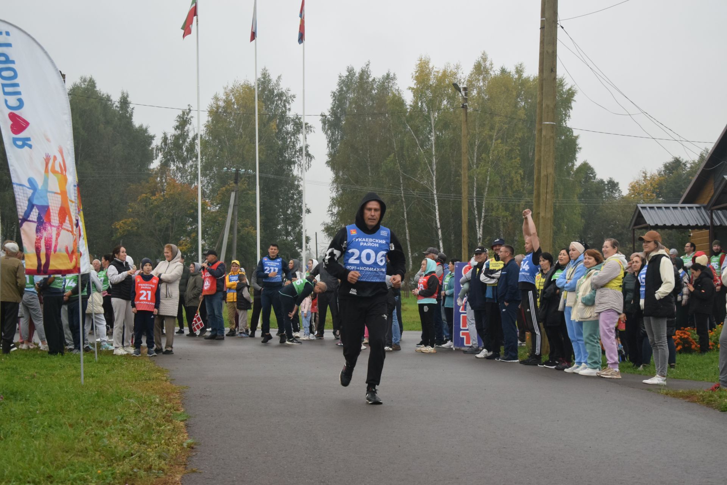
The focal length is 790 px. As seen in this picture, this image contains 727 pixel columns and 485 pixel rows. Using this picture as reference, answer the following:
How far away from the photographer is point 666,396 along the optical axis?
9.07 meters

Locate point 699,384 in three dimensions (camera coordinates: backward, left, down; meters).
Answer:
(-10.59, -4.53, 1.91)

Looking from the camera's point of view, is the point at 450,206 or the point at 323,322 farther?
the point at 450,206

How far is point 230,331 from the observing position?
20109 millimetres

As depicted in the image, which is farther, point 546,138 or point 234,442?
point 546,138

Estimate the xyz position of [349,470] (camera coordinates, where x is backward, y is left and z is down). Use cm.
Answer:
(-535, 9, 155)

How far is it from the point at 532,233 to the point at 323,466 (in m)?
8.25

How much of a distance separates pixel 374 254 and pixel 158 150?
6487 cm

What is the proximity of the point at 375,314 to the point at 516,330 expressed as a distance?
5746 millimetres

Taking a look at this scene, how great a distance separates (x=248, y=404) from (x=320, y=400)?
78cm

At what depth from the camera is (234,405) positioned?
8117mm

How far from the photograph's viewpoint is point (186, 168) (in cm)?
6875

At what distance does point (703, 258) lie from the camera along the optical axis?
15594 mm

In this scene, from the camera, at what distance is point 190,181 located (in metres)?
68.4

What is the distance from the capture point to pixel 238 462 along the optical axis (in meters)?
5.59

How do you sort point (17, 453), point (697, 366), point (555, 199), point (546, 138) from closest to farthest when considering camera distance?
point (17, 453) < point (697, 366) < point (546, 138) < point (555, 199)

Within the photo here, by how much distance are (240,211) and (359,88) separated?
1350cm

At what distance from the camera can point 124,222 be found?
217 ft

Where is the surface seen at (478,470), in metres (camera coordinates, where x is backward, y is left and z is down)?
(-5.38, -0.78, 1.56)

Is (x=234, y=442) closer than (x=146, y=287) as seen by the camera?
Yes

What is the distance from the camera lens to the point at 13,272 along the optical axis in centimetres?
1337

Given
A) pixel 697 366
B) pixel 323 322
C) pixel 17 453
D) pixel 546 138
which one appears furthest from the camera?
pixel 323 322

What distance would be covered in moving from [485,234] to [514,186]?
5.27 meters
